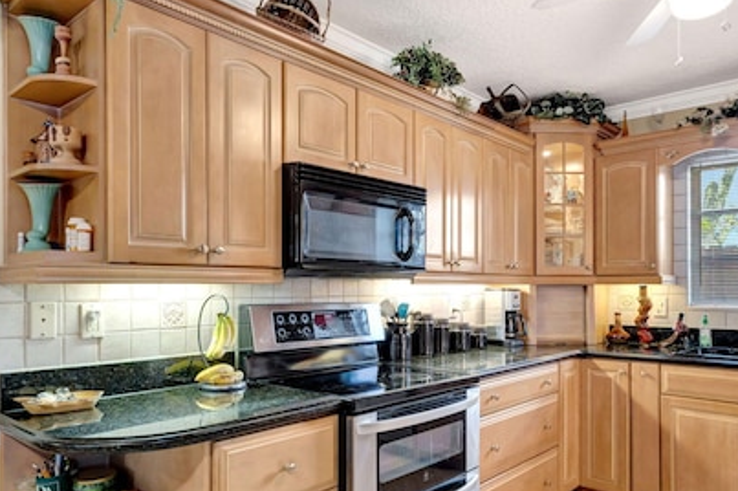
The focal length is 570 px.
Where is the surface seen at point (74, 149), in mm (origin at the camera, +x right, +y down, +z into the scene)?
(-909, -292, 1819)

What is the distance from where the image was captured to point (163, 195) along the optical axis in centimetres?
189

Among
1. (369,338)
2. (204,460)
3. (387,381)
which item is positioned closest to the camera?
(204,460)

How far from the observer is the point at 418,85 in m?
2.90

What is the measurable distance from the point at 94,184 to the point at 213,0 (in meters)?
0.75

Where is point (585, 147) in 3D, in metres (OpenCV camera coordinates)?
(1.45, -0.65, 3.80)

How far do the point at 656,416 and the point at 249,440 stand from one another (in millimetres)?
2514

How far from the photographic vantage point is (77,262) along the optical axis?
1714mm

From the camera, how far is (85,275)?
5.65 ft

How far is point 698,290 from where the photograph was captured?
12.1 feet

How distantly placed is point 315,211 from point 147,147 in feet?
2.21

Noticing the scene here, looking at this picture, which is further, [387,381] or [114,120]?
[387,381]

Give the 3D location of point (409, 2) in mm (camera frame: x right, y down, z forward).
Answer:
(188, -1101, 2667)

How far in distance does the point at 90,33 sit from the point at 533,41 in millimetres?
2145

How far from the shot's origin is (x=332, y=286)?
281 cm

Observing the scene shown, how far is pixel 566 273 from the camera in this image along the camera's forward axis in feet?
12.2

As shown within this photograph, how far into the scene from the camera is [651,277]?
357 centimetres

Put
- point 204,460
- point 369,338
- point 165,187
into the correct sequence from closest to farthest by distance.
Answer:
point 204,460 < point 165,187 < point 369,338

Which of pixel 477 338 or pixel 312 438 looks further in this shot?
pixel 477 338

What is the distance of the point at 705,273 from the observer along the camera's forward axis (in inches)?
144

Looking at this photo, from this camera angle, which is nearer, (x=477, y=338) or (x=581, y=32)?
(x=581, y=32)

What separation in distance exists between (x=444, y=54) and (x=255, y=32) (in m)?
1.38

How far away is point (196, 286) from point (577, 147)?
8.85 ft
